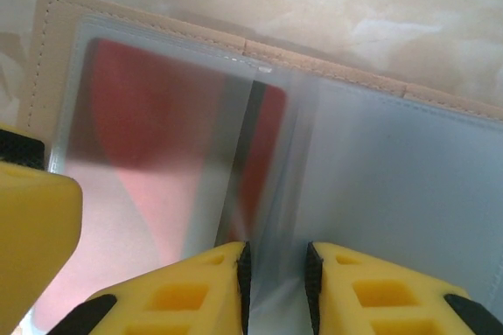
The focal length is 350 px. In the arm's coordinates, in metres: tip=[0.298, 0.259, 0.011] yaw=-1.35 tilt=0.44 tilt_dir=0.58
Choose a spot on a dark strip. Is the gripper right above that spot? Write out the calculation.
Dark strip: pixel (254, 125)
Where the gripper would land: (282, 258)
Offset right in the picture ~ -0.006 m
Offset up in the picture ~ 0.036 m
Picture right, in the arm's axes = (cos(yaw), sin(yaw)) = (cos(-1.35), sin(-1.35)) = (0.219, -0.976)
Picture up, in the arm's axes = (-sin(yaw), cos(yaw)) = (0.976, 0.219)
Move = offset right * picture right + offset up * picture up = -0.006 * (0.219, -0.976) + 0.036 * (0.976, 0.219) = (0.034, 0.014) m
Target = tip + move = (0.298, 0.259) + (0.034, 0.014) = (0.332, 0.273) m
Distance to move = sqrt(0.034**2 + 0.014**2) = 0.037 m
Lined up (within 0.02 m)? 0.037 >= 0.02, so no
